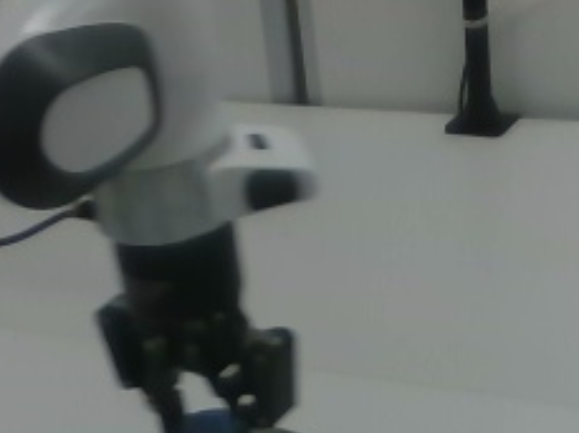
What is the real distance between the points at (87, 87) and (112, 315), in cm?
23.3
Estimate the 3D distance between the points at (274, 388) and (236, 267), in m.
0.076
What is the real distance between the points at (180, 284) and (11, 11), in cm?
19.2
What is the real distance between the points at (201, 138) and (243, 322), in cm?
12.8
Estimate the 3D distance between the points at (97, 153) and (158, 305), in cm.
14.0
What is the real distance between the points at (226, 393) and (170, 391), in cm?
7.2
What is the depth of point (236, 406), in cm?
94.8
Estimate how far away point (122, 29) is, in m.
0.784
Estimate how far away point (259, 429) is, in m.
0.958
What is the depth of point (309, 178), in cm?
87.5
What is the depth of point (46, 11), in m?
0.763
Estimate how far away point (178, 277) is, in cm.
88.8
